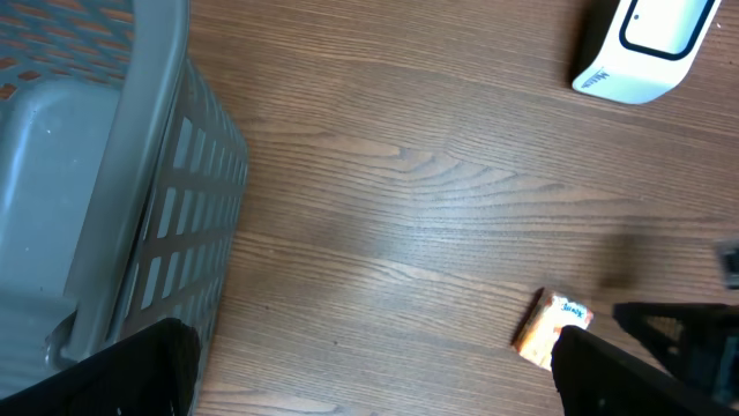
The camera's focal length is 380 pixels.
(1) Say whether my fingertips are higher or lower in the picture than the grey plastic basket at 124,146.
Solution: lower
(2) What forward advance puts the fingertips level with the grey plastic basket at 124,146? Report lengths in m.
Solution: 0.041 m
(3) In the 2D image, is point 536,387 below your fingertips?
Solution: yes
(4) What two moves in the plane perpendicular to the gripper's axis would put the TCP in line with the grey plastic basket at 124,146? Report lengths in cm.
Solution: 7.6 cm left and 3.9 cm up
